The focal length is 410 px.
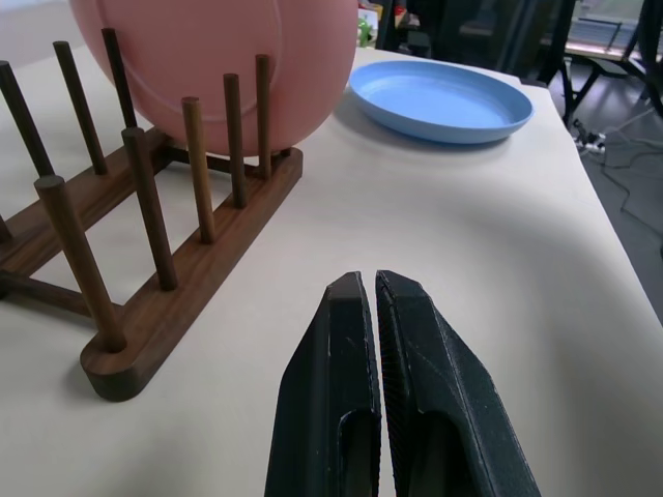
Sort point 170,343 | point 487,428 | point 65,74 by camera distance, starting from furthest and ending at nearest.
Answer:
point 65,74 → point 170,343 → point 487,428

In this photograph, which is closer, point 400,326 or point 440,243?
point 400,326

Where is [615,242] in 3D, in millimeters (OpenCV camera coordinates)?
(207, -6, 297)

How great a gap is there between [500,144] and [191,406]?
36.8 cm

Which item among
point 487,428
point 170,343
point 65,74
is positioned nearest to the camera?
point 487,428

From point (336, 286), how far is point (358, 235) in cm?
18.4

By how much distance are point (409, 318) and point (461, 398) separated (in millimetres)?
18

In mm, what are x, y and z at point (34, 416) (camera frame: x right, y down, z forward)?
(-120, 67, 163)

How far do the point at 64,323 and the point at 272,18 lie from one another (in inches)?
7.54

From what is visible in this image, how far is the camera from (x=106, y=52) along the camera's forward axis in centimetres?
27.0

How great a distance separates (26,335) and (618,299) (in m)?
0.33

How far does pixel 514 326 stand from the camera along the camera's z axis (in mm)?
224

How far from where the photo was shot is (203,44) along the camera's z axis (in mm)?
246

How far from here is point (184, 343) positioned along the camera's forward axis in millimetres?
196

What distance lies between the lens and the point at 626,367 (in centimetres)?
21.0

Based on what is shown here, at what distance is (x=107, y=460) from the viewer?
0.15 m

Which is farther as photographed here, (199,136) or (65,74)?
(65,74)

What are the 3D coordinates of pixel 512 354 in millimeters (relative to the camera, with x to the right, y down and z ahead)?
(92, 53, 209)

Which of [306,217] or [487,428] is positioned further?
[306,217]

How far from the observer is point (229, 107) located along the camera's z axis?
219 mm

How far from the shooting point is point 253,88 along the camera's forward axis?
0.830ft

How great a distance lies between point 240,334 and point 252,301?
0.074 ft

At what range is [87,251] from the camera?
13.9cm
